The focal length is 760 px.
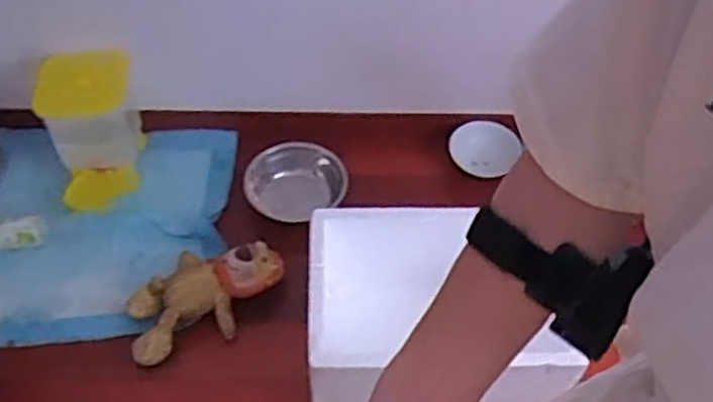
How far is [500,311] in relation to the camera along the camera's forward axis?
42.0cm

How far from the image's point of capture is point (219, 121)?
179.2cm

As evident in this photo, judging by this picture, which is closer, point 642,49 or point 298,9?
point 642,49

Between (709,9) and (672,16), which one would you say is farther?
(672,16)

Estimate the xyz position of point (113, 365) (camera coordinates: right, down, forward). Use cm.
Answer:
(-45.5, 30.8, 142.3)

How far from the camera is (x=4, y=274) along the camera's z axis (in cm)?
153.0

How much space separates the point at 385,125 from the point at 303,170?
0.232 meters

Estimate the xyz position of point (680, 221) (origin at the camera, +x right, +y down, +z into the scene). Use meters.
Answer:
(0.143, 0.009, 0.335)

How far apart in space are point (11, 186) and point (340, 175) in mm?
712

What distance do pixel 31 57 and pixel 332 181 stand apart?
691 millimetres

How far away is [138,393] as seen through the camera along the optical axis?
4.542 feet

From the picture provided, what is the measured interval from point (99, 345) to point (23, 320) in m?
0.175

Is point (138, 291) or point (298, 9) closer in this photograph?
point (298, 9)

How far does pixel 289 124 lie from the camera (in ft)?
5.788

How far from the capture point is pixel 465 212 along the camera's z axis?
136.4cm

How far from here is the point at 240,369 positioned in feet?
4.622

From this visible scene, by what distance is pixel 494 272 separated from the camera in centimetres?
42.0

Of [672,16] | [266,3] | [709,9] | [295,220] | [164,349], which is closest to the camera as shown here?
[709,9]

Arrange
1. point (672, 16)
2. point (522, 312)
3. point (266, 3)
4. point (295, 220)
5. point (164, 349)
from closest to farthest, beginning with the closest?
point (672, 16) < point (522, 312) < point (266, 3) < point (164, 349) < point (295, 220)

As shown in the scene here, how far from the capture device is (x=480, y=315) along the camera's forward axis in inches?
16.64

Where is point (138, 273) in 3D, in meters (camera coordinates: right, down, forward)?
(-0.450, 0.149, 1.569)

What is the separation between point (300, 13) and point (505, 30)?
1.590 feet

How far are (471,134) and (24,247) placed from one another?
39.10 inches
